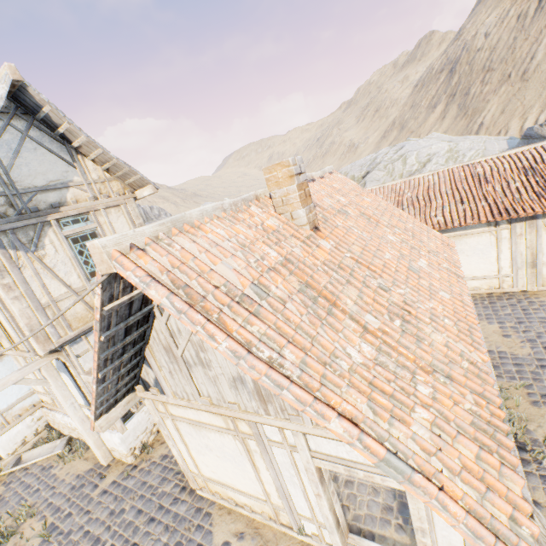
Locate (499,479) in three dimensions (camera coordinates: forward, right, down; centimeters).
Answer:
(244, 202, 184)

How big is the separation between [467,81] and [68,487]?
63.9m

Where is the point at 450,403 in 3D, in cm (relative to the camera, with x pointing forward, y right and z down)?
(281, 182, 134)

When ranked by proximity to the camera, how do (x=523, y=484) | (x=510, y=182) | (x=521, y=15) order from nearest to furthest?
(x=523, y=484) → (x=510, y=182) → (x=521, y=15)

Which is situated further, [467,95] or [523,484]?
[467,95]

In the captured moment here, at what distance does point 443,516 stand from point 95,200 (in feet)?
31.1

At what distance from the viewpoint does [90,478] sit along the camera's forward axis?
25.4 ft

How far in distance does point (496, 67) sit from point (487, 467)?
5709 cm

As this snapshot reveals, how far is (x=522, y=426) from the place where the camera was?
5484mm

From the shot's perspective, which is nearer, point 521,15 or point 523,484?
point 523,484

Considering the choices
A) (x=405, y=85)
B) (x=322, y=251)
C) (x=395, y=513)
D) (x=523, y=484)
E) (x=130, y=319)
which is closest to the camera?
(x=523, y=484)

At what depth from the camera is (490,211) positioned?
8.89 metres

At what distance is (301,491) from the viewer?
4445 millimetres

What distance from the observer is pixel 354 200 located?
713cm

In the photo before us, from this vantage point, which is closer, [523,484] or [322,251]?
[523,484]

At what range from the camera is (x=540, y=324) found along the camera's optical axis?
808 centimetres

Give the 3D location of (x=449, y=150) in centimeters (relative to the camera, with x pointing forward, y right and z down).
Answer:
(2155, 1390, -966)

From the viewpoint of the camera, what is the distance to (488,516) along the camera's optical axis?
2.09 metres

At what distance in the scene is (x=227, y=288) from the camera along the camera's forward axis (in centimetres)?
280

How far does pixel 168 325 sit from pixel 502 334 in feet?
30.9

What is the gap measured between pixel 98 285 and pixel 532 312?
1163 centimetres

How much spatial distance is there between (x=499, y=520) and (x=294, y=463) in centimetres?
268

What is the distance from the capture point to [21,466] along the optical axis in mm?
8766
